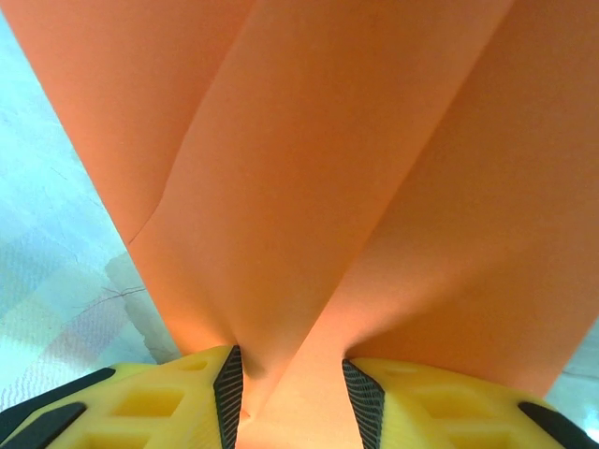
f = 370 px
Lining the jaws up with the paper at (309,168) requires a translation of 0.1 cm right and 5.4 cm up.
